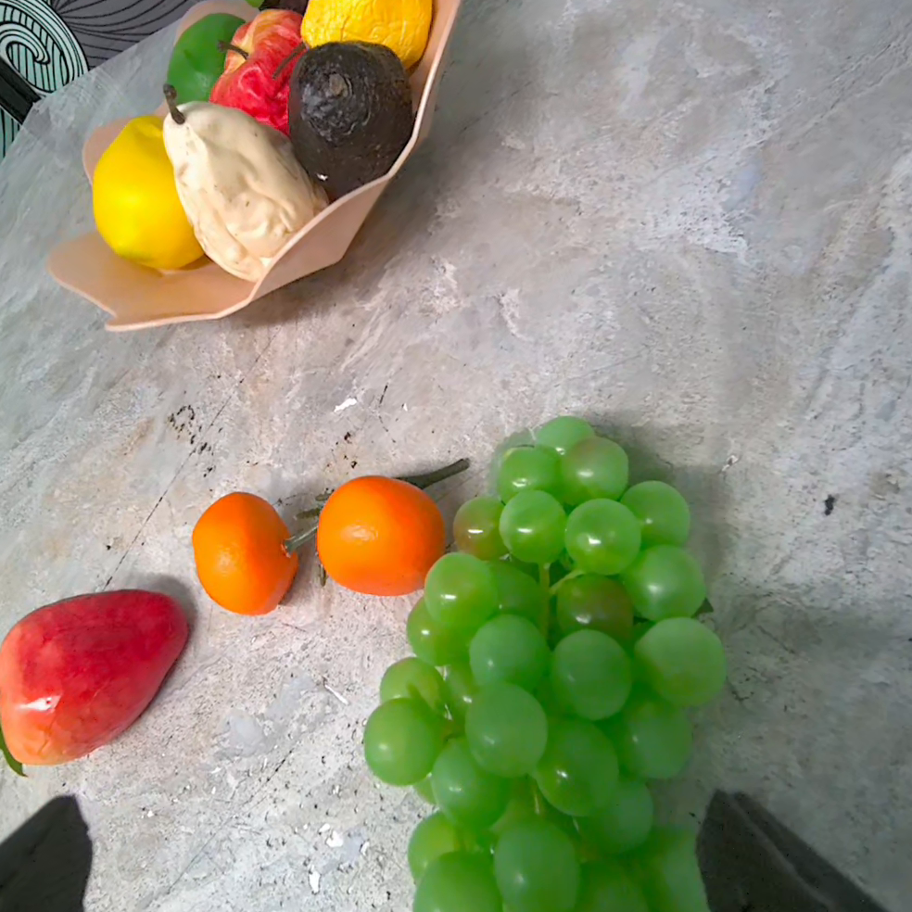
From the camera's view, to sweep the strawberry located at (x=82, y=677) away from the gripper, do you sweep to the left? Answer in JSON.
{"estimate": "yes"}
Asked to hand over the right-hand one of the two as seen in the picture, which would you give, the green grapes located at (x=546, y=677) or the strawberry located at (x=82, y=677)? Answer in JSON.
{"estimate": "the green grapes"}
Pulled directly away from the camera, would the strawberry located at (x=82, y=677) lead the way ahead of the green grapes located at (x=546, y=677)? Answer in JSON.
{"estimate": "yes"}
